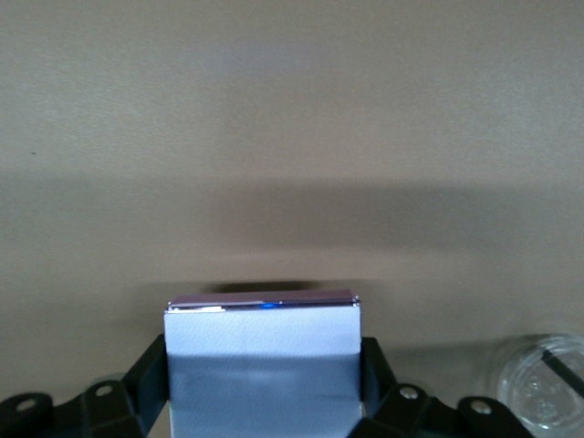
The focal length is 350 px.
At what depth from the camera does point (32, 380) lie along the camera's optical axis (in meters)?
0.170

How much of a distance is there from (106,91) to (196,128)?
0.134 ft

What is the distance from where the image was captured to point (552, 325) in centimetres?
17.7

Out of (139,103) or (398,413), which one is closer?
(398,413)

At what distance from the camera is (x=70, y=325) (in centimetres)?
16.6

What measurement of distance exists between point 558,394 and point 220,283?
0.185m

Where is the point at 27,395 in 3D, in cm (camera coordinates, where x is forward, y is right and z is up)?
(10.5, -8.0, -5.3)

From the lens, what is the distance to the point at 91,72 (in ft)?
0.488

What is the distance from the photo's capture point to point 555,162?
0.536ft

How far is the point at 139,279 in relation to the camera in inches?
6.47

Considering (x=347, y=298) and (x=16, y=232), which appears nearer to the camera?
(x=347, y=298)

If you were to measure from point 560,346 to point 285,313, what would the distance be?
5.96 inches

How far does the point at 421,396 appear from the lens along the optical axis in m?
0.105

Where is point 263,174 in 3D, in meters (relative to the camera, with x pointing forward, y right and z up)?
(0.159, -0.014, 0.021)

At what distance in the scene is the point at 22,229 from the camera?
15.8 cm

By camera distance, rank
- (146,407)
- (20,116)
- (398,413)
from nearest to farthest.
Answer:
(398,413) < (146,407) < (20,116)

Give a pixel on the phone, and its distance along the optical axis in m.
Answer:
(263,366), 0.130 m

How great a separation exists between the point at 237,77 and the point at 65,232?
0.343ft
